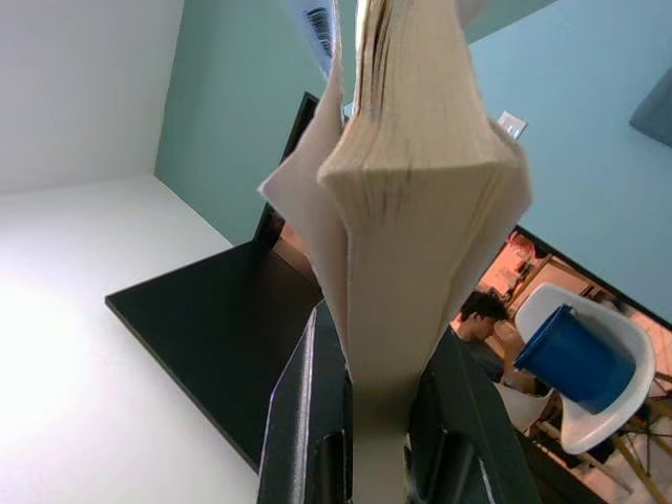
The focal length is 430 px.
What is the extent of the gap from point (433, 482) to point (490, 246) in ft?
0.132

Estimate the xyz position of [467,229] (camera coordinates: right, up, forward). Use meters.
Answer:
(0.018, 0.002, 0.060)

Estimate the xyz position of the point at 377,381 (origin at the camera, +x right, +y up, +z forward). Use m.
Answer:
(0.007, -0.023, 0.073)

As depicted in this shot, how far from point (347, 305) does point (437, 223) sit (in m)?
0.019

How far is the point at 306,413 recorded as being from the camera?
0.210 feet

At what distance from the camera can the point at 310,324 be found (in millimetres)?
81

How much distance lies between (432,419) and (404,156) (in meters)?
0.041

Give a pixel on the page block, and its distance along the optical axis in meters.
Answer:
[421,189], 0.058 meters

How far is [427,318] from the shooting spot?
0.215 ft

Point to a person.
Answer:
[485,315]

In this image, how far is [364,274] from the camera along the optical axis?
6.1 cm

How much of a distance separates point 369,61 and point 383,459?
0.240ft

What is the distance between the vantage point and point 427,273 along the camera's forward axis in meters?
0.061

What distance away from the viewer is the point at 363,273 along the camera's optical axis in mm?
61

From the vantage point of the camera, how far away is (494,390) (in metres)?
0.072

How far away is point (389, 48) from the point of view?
0.063 meters
